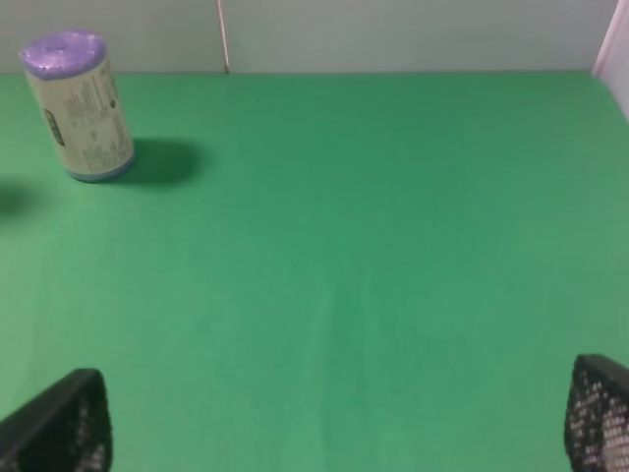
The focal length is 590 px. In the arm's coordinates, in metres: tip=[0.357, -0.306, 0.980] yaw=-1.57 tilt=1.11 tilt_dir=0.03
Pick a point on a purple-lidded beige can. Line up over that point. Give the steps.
Purple-lidded beige can: at (66, 63)
Going straight down, the gripper lands: below the image
Gap right in the image ≈ -0.190 m
Gap up in the image ≈ 0.329 m
Image right, in the arm's axes = (cos(yaw), sin(yaw)) = (cos(-1.57), sin(-1.57)) = (0.001, -1.000)
Image up, in the arm's axes = (-sin(yaw), cos(yaw)) = (1.000, 0.001)
Move = gap right × image right + gap up × image up = -0.190 × (0.001, -1.000) + 0.329 × (1.000, 0.001) = (0.329, 0.190) m
Goal = tip + move = (0.357, -0.306) + (0.329, 0.190) = (0.686, -0.116) m
Length of the move = √(0.329² + 0.190²) = 0.380 m
Lined up to begin with (within 0.02 m)? 0.380 ≥ 0.02, so no
